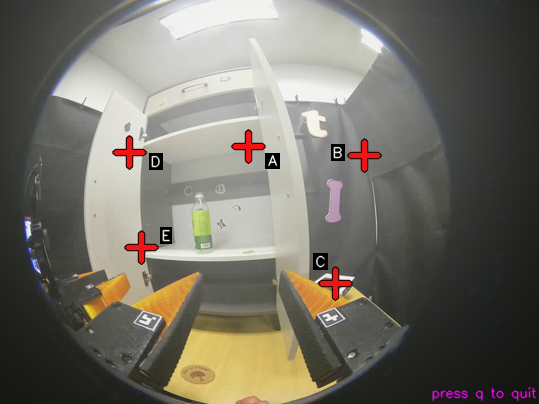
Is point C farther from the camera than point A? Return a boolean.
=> false
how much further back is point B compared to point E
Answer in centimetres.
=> 53.0 centimetres
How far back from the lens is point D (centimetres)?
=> 41.1 centimetres
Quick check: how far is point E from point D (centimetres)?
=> 40.0 centimetres
